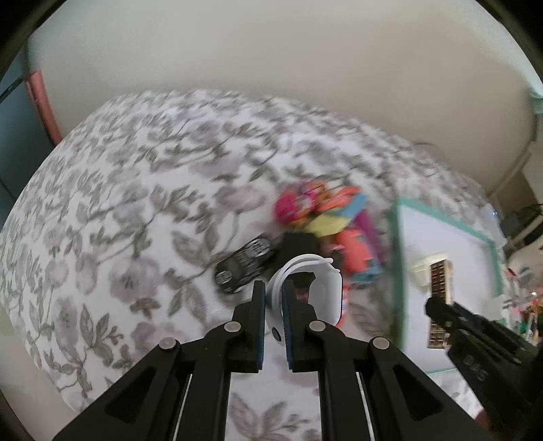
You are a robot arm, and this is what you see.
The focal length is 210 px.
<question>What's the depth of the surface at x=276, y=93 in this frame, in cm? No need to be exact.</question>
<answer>The depth is 44 cm.</answer>
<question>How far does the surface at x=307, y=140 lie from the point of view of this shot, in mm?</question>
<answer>336 mm.</answer>
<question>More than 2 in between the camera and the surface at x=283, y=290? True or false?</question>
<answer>True.</answer>
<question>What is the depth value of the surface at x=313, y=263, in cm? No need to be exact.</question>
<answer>The camera is 13 cm from the surface at x=313, y=263.</answer>
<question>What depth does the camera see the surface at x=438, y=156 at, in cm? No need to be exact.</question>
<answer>Estimated at 40 cm.</answer>
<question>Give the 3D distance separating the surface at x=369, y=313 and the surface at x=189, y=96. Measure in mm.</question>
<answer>Roughly 578 mm.</answer>
